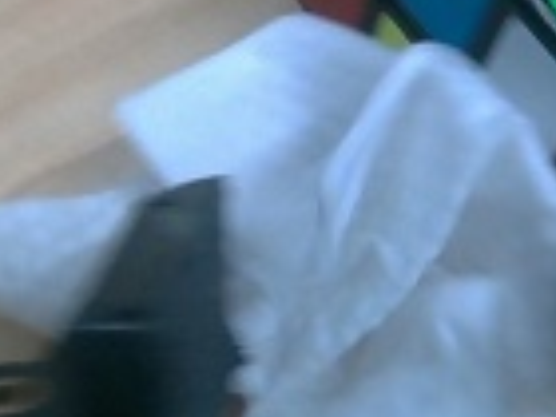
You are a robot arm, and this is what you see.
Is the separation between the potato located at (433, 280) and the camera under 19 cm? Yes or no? not in this picture
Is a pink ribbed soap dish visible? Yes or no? no
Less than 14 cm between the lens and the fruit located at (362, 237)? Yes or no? fruit not found
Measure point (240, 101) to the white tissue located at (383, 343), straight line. 3.6 cm
